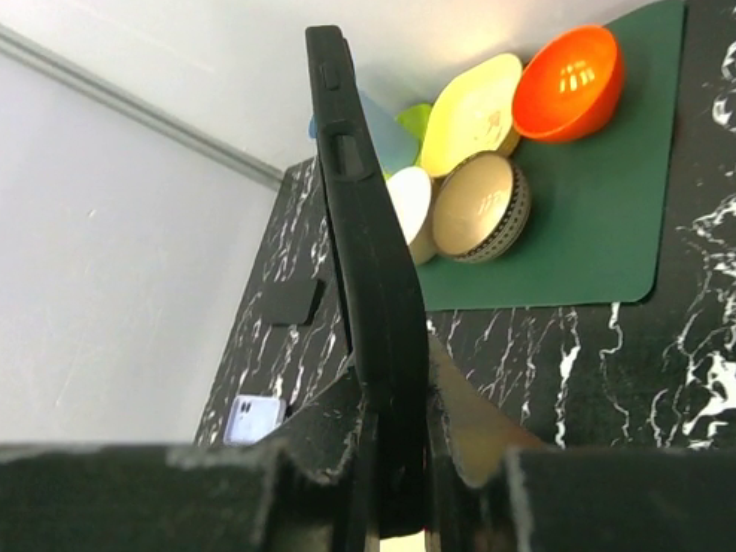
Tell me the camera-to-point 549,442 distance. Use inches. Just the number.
18.0
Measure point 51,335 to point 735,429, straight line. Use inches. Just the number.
36.5
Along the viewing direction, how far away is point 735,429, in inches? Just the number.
13.8
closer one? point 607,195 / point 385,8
point 607,195
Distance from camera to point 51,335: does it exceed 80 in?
no
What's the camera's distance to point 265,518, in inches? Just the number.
1.6
